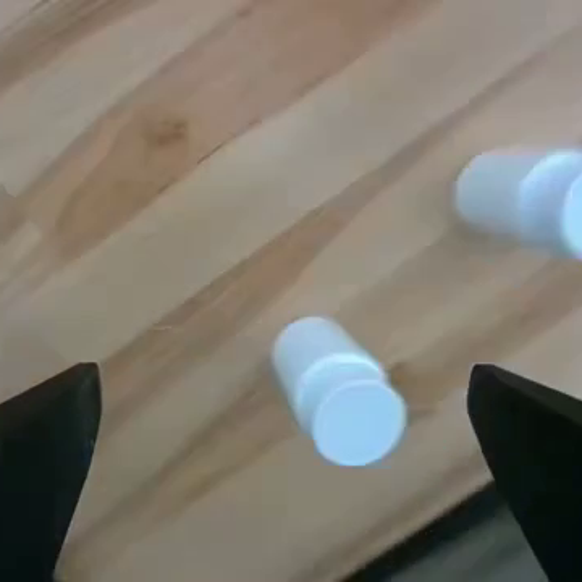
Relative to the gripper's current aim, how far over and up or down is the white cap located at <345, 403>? Right: 2.9 cm, down: 5.0 cm
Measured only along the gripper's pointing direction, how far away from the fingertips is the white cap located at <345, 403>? Approximately 7.5 cm
